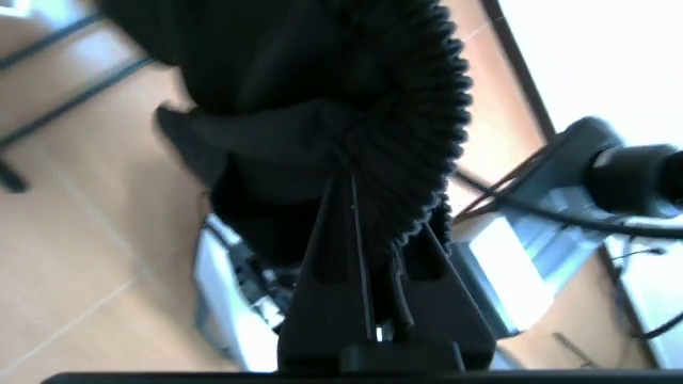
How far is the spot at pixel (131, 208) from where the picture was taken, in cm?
105.3 centimetres, roughly.
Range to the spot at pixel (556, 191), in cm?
Somewhere near 42.9 centimetres.
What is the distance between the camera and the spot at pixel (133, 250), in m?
Roughly 1.061 metres from the viewpoint.
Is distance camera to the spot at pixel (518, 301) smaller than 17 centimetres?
No.
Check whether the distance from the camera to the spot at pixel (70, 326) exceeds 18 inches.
Yes.
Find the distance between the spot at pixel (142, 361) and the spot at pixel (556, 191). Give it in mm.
Straight line: 1215 millimetres.
